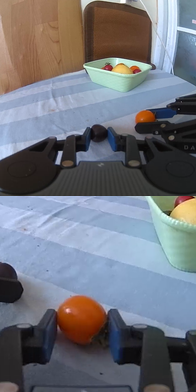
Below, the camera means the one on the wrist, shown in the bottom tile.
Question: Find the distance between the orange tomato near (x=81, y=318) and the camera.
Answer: I'd say 13.3 cm.

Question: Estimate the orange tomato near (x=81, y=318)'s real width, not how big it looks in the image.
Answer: The orange tomato near (x=81, y=318): about 2.6 cm.

